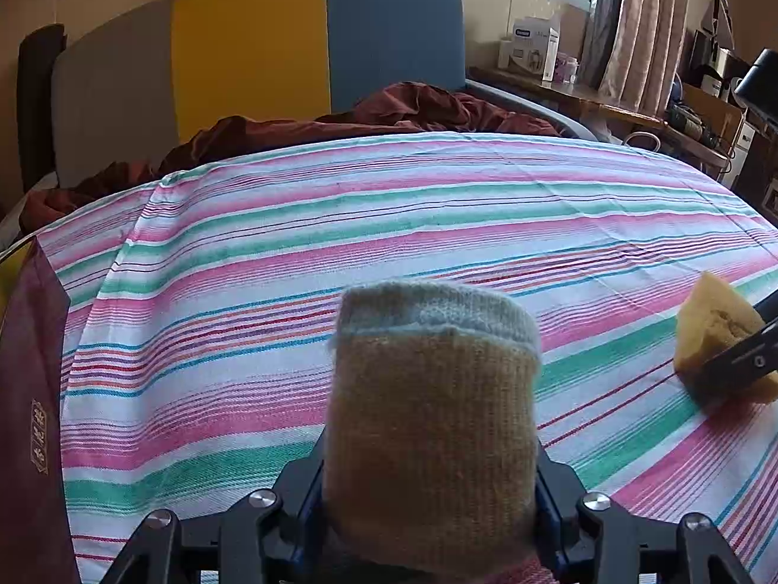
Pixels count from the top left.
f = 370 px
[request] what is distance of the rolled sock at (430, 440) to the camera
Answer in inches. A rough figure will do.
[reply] around 3 inches
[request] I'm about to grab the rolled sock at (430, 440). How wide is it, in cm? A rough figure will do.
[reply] around 5 centimeters
